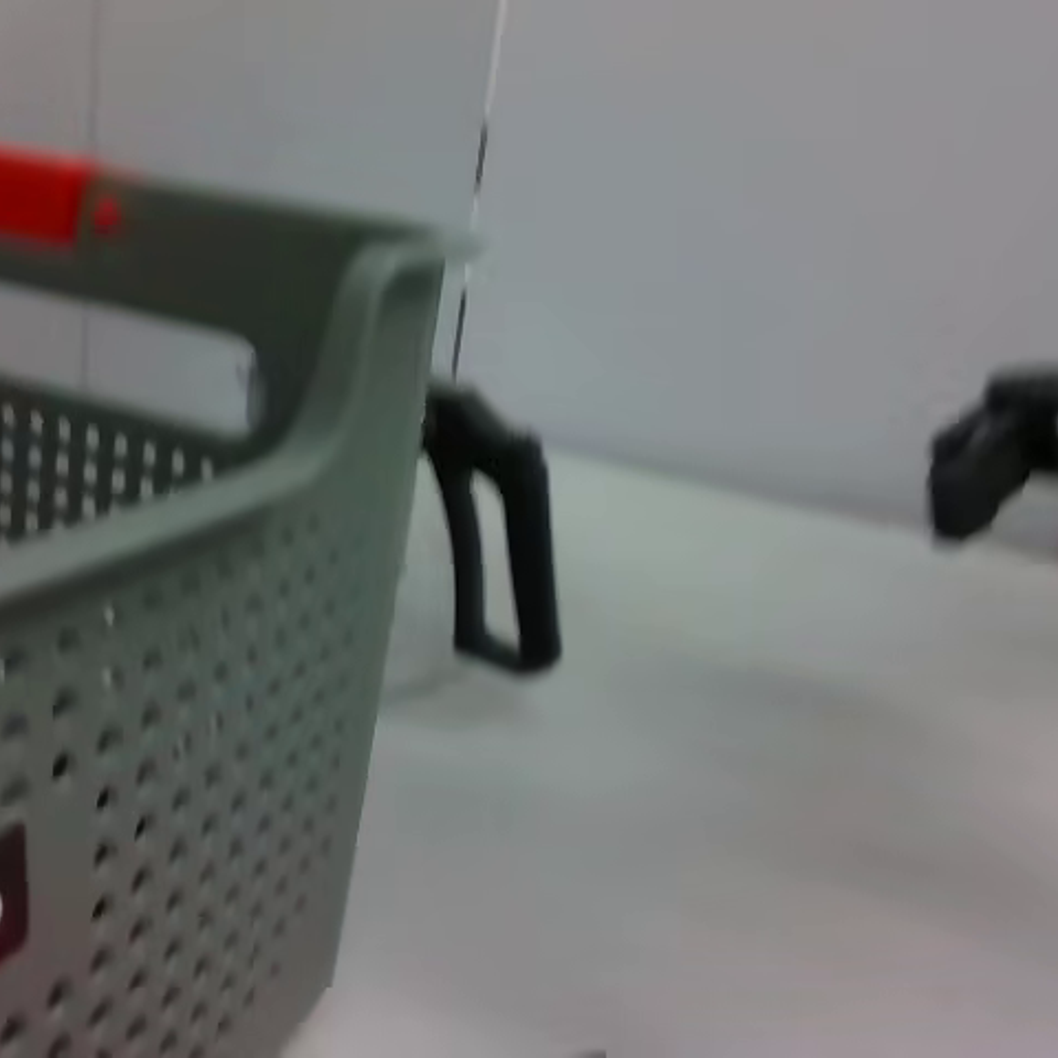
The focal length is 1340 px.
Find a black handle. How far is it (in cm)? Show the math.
Pixel: (470, 441)
Edges: (475, 393), (519, 672)
Apparent size = sqrt((519 - 475)^2 + (672 - 393)^2) = 282 px
Real size ≈ 10.4 cm
Depth = focal length * real size / apparent size = 1340 * 10.4 / 282 = 49.4 cm
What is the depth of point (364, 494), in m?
0.271
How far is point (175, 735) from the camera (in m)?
0.226
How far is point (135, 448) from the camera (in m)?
0.370
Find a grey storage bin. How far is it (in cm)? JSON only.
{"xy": [38, 649], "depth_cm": 18.8}
